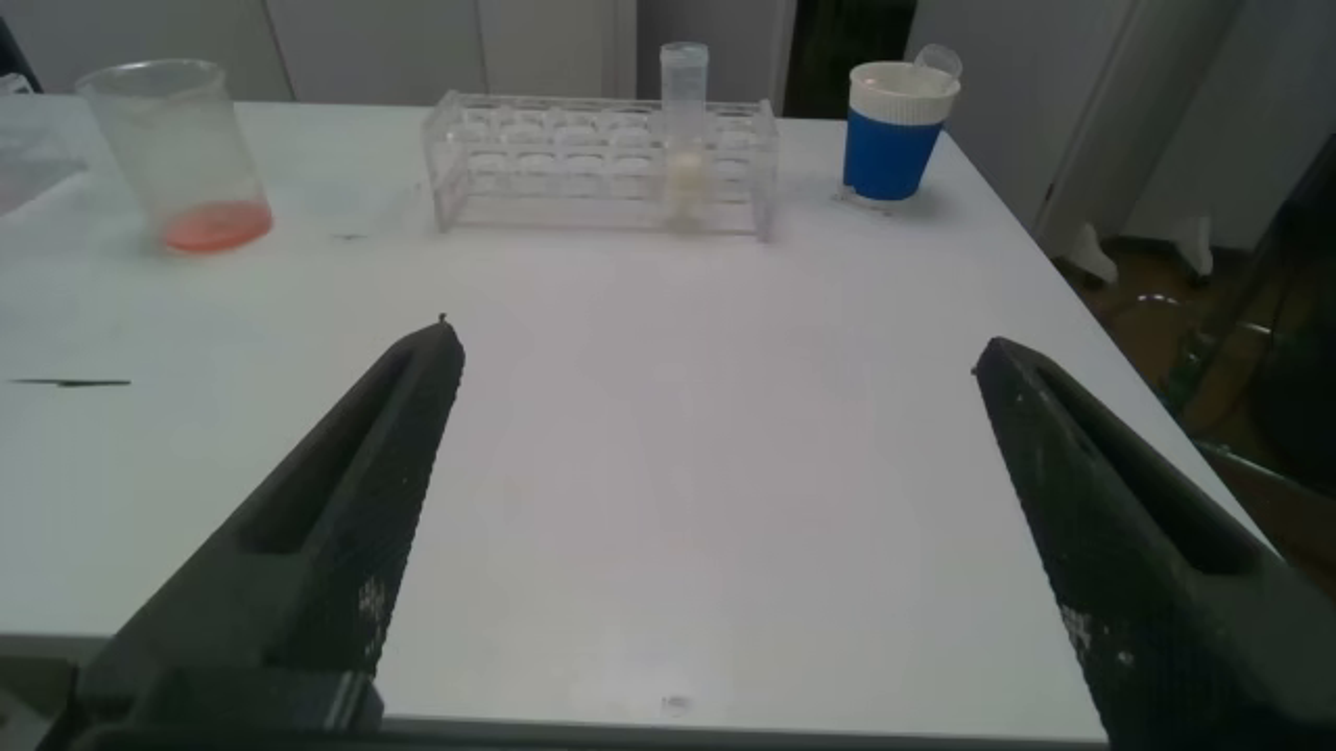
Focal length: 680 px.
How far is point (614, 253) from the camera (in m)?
0.466
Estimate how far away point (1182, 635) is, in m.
0.072
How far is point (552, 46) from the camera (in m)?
1.162
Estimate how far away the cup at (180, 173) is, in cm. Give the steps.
Physical span ≈ 12.2 cm
Edges: (144, 62), (206, 250)
Apparent span = √((206 - 144)² + (250 - 62)²) = 198 px
Depth = focal length × physical span / apparent span = 680 × 12.2 / 198 = 41.9 cm
